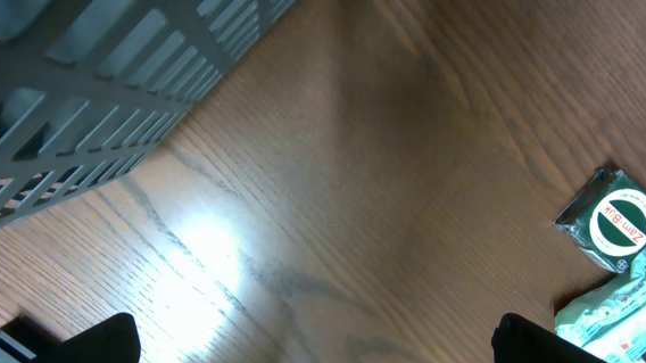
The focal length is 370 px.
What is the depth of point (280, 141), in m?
0.299
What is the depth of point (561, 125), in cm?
30.8
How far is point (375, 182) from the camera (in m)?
0.308
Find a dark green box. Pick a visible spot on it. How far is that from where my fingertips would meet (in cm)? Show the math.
Where the fingertips would meet: at (309, 336), depth ≈ 9.5 cm
Dark green box: at (612, 217), depth ≈ 29.6 cm
Ahead = object depth − fingertip depth = 29.6 − 9.5 = 20.1 cm
Right of the fingertips ≈ 24.3 cm
Down from the fingertips ≈ -2.4 cm
Distance = √(ahead² + right² + down²) = √(20.1² + 24.3² + (-2.4)²) = 31.6 cm
